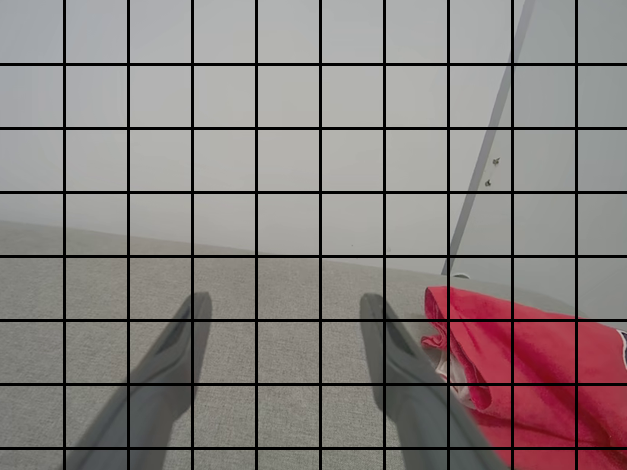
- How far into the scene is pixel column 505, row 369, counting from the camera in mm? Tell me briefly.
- Somewhere near 262 millimetres.
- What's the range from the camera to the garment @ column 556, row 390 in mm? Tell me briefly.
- Approximately 261 millimetres.
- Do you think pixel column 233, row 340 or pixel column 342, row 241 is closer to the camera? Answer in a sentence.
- The nearer one is pixel column 233, row 340.
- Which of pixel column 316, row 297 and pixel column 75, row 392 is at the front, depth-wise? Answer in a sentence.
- Pixel column 75, row 392 is nearer the lens.
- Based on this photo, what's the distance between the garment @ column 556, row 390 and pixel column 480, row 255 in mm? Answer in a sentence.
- I get 501 millimetres.
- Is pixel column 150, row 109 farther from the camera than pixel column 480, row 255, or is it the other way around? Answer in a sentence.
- Pixel column 480, row 255 is further away.
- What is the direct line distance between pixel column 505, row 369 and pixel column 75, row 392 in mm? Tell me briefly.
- approx 292 millimetres
